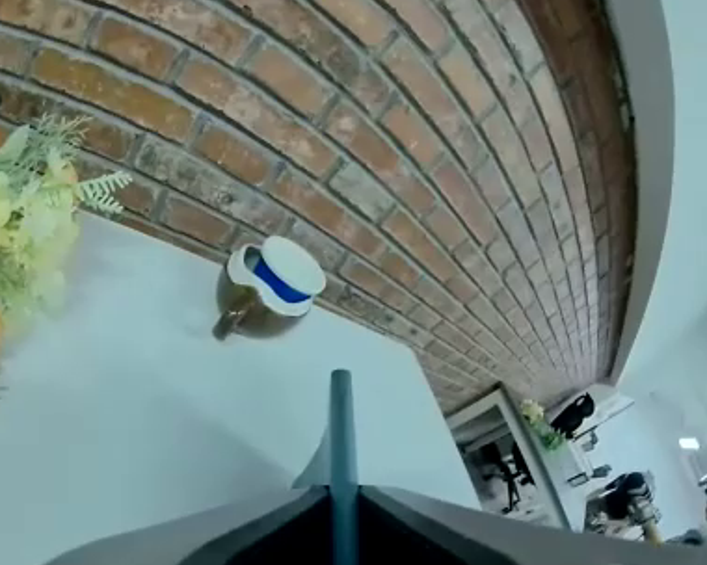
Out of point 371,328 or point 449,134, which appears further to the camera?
point 371,328

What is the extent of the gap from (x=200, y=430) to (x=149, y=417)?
3.9 cm

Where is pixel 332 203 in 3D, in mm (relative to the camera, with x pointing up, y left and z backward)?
(127, 33, -455)

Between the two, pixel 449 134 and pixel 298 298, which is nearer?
pixel 298 298

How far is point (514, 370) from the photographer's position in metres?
1.16

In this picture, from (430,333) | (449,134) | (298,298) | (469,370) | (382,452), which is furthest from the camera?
(469,370)

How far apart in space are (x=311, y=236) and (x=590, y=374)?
248.5 centimetres

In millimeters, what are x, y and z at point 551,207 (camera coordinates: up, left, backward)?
(188, -443, -578)

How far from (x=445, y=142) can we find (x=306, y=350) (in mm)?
385

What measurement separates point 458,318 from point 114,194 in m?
0.80

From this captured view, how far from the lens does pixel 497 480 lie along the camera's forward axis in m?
2.13

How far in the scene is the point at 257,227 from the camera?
17.41 inches

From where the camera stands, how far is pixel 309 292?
0.896 feet

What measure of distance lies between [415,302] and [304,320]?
0.35 meters

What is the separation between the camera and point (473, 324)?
798 millimetres

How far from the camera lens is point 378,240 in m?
0.53

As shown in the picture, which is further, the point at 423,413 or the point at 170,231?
the point at 423,413

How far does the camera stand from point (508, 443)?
7.102ft

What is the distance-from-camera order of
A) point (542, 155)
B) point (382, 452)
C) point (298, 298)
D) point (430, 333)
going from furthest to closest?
point (430, 333), point (542, 155), point (382, 452), point (298, 298)

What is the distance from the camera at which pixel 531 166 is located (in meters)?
0.50

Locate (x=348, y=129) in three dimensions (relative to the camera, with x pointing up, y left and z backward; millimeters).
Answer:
(217, 5, -390)

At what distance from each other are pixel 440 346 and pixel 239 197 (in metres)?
0.69

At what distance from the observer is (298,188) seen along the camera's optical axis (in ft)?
1.39
